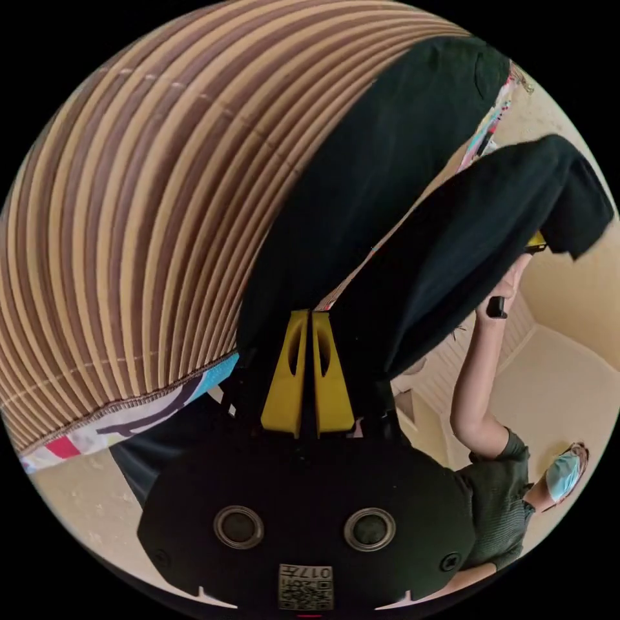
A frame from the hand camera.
- depth from camera for point <324, 396>
Roughly is fine.
- 7 cm.
- What depth does the camera see point <283, 406> at? Roughly is fine.
- 7 cm.
- quick q: point <272, 429> under 3 cm from the cam? (Y/N)
- N.
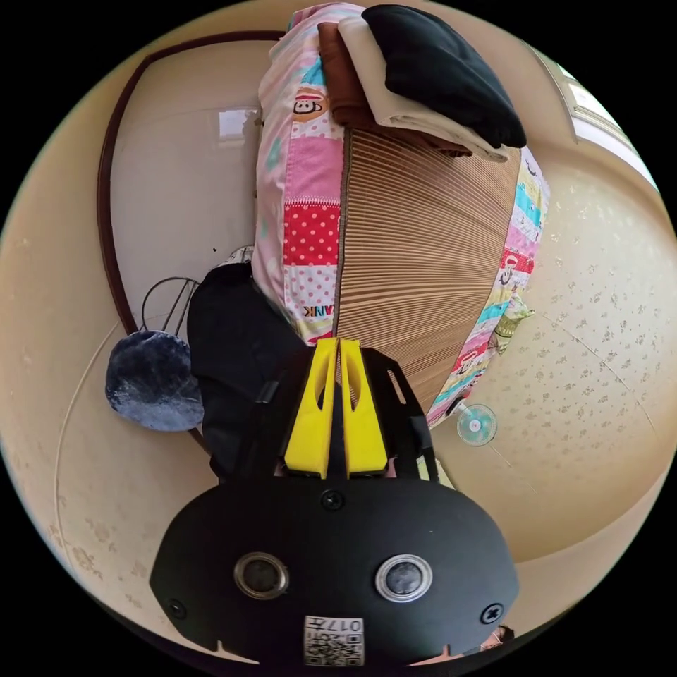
- depth from camera for point <509, 395>
Roughly is fine.
- 131 cm.
- What depth does the camera see point <181, 235> at? Roughly is fine.
- 61 cm.
- quick q: point <465, 425> under 300 cm from the cam? (Y/N)
- Y.
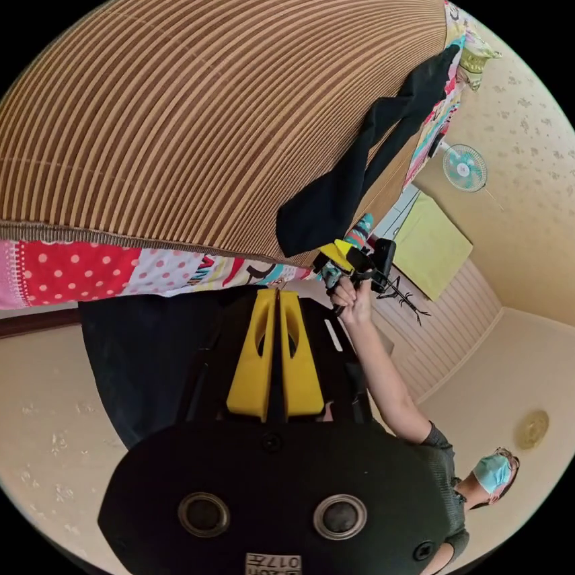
- depth from camera for point <124, 276>
Roughly is fine.
- 15 cm.
- What depth does the camera see point <141, 197> at? Roughly is fine.
- 11 cm.
- quick q: point <319, 175> under 50 cm from the cam? (Y/N)
- Y.
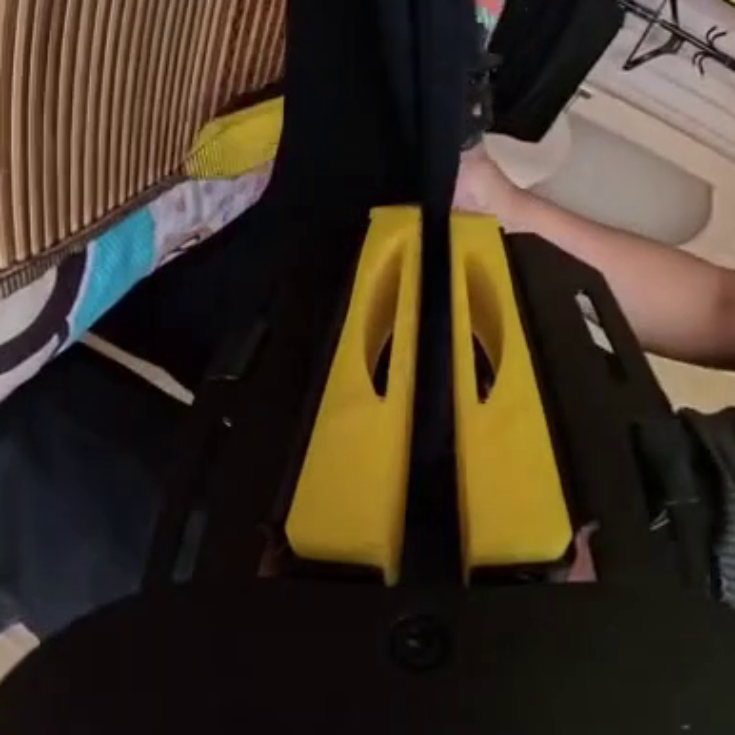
- depth from camera for point <233, 518>
Roughly is fine.
- 7 cm.
- What depth does the camera see point <240, 65> at? Roughly is fine.
- 26 cm.
- quick q: point <193, 145> under 40 cm from the cam? (Y/N)
- Y.
